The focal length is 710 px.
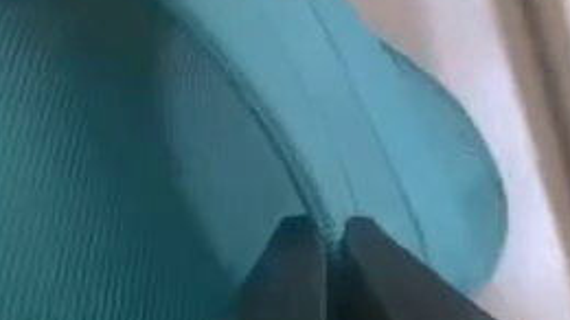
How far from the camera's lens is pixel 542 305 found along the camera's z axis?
43.3cm

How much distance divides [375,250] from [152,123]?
6.9 cm

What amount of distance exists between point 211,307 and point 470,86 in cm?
33.1

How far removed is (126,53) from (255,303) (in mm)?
83

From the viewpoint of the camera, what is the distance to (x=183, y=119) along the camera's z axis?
14.6cm

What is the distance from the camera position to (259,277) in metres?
0.086

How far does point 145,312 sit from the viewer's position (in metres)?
0.139

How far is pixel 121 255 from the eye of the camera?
0.462ft

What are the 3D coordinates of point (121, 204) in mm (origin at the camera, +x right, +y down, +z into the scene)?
(-33, 9, 144)

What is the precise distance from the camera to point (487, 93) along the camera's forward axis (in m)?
0.447

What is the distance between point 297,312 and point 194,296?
0.069 meters

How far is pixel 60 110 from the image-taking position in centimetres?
14.2

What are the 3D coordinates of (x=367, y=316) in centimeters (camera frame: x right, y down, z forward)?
(0.9, 1.8, 8.4)

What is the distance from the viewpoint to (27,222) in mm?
135

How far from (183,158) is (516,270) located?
327 mm

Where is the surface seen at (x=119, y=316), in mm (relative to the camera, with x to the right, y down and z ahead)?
(-32, 30, 137)

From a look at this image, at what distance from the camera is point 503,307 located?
0.414 meters

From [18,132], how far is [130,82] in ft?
0.080
